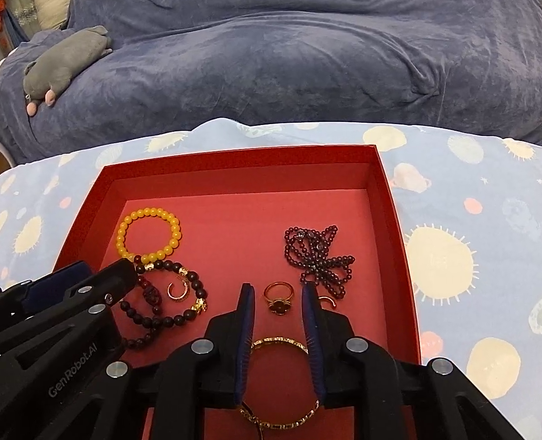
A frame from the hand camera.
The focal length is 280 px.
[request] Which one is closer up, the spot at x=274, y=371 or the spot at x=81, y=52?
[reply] the spot at x=274, y=371
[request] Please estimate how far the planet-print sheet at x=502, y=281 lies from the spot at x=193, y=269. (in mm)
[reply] 244 mm
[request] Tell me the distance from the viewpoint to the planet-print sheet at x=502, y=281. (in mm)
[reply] 161 mm
